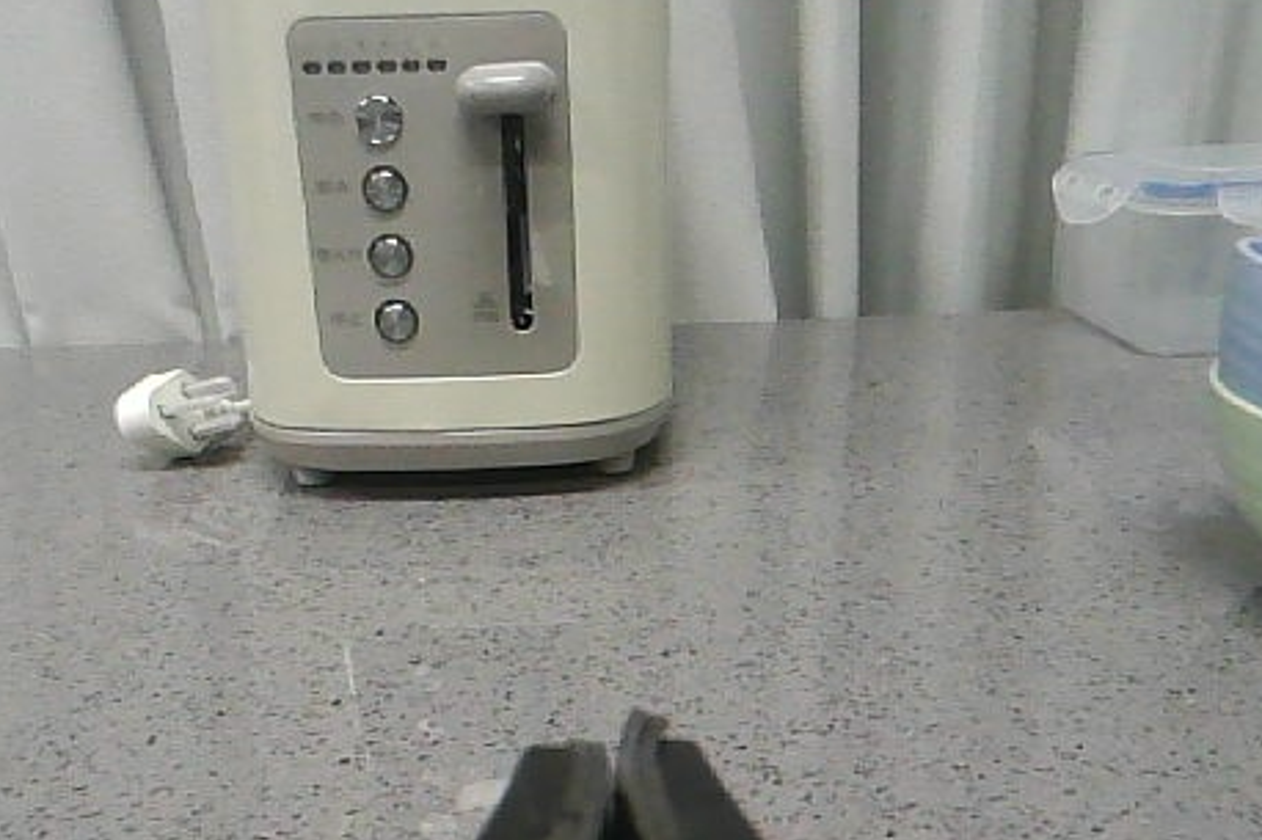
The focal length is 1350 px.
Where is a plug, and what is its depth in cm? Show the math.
Pixel: (174, 414)
Endpoints: (173, 455), (188, 374)
Apparent span = √((188 - 173)² + (455 - 374)²) = 82 px
Real span ≈ 3.1 cm
Distance from the camera = focal length × real span / apparent span = 1350 × 3.1 / 82 = 51.0 cm
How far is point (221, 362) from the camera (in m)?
0.639
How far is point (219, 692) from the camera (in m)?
0.332
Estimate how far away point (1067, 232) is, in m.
0.640
